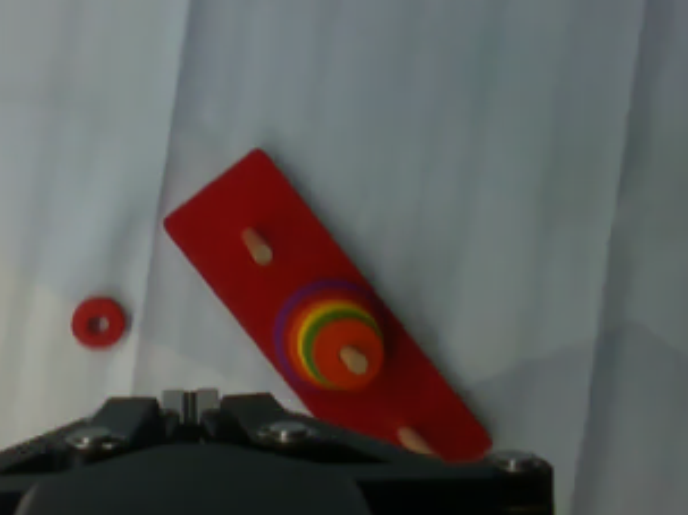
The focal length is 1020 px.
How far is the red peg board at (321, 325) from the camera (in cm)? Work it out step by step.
True span ≈ 14.3 cm
Opposite edges: (211, 185), (402, 427)
Span in pixels = √((402 − 211)² + (427 − 185)²) = 308 px
Depth = focal length × true span / span in pixels = 1020 × 14.3 / 308 = 47.4 cm
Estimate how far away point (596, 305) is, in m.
0.49
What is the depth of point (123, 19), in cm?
47.6
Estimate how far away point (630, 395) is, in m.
0.49
